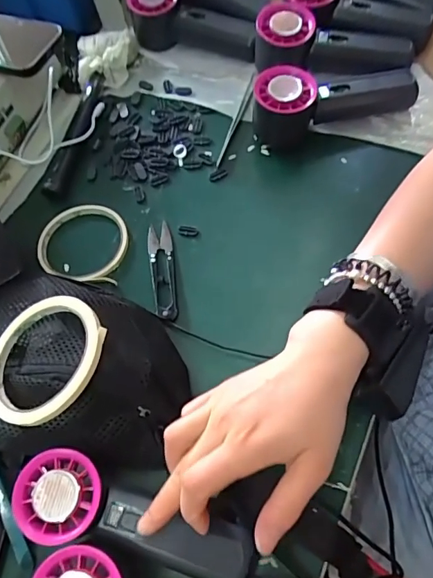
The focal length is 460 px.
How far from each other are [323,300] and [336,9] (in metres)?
0.359

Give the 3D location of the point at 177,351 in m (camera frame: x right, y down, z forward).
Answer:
(-0.033, 0.052, 0.386)

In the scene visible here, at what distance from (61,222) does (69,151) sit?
80 millimetres

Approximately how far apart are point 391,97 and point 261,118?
0.410 ft

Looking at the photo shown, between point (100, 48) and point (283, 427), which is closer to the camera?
point (283, 427)

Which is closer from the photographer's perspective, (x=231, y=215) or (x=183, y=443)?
(x=183, y=443)

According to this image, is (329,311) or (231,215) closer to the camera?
(329,311)

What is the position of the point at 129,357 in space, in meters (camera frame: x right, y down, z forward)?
(-0.064, 0.050, 0.335)

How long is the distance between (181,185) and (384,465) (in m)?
0.337

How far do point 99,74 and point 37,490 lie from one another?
1.430ft

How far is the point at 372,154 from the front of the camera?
0.458 meters

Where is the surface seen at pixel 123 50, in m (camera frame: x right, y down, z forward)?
(-0.103, -0.265, 0.519)

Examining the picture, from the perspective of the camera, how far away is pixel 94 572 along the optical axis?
0.280 m

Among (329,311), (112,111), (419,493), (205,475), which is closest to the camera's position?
(205,475)

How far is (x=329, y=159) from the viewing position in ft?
1.534

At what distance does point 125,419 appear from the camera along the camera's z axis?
1.064ft

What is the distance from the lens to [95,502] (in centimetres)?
29.8

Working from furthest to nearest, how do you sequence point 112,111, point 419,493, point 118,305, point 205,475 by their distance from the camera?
point 112,111, point 419,493, point 118,305, point 205,475

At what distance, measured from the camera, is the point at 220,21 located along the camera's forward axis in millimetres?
517

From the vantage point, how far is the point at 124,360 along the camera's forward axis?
13.03 inches

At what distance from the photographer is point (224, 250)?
1.450 ft

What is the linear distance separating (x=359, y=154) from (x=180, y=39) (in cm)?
24.9

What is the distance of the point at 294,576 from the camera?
310 mm
